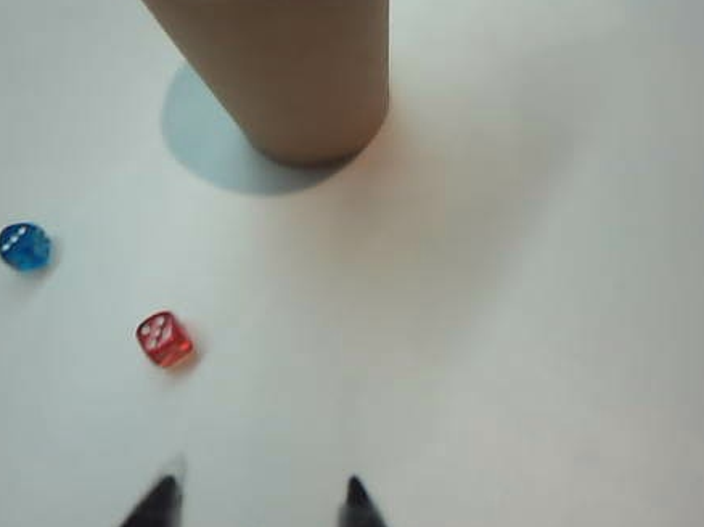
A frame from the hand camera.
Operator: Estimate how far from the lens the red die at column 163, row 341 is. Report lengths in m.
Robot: Close to 0.210 m.
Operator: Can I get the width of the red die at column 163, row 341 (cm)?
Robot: Approximately 1.3 cm.
